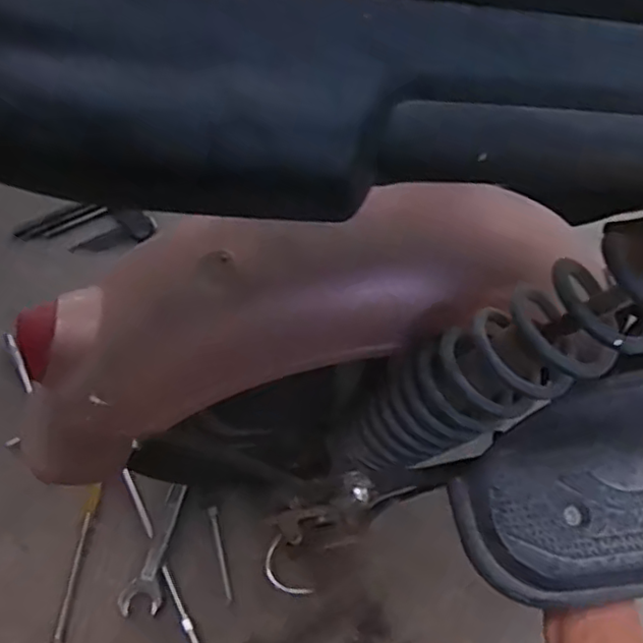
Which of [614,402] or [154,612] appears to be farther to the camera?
[154,612]

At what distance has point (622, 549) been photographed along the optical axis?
0.40m

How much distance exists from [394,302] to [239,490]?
1.351 ft

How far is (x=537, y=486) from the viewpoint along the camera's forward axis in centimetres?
40.9

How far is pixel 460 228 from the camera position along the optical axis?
34.7 cm

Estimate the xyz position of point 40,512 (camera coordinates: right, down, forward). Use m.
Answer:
(-0.274, 0.186, 0.631)

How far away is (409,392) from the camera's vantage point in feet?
1.08

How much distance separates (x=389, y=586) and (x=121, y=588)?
262 millimetres

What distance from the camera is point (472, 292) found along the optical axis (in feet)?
1.14

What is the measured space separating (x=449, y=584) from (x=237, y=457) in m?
0.31

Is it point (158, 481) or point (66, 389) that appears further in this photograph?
point (158, 481)

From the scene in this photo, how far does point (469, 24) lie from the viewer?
14.1 centimetres

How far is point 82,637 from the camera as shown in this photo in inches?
23.47

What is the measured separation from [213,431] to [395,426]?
15.8 centimetres

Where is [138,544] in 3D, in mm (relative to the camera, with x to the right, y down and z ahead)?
(-178, 217, 630)

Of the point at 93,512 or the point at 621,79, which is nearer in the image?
the point at 621,79

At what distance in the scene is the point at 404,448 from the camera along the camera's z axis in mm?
343

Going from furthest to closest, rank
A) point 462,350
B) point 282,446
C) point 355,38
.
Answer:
point 282,446
point 462,350
point 355,38

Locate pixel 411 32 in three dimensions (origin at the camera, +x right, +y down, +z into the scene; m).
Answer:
(0.019, -0.061, 0.137)

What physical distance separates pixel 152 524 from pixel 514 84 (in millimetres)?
591

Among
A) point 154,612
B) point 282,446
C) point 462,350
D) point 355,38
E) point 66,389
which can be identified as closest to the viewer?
point 355,38

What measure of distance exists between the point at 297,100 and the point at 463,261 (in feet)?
0.74

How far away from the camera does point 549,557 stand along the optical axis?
1.275ft
